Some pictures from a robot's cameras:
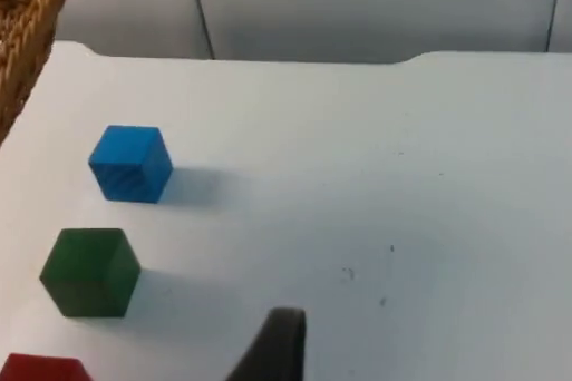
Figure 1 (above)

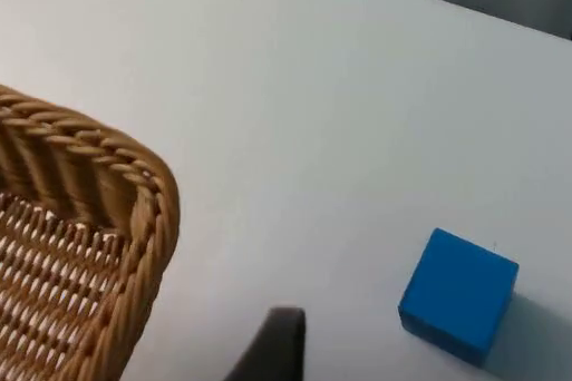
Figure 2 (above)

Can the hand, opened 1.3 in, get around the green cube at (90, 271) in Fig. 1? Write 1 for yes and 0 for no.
0
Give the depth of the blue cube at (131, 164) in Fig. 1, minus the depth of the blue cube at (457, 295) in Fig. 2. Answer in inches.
9.1 in
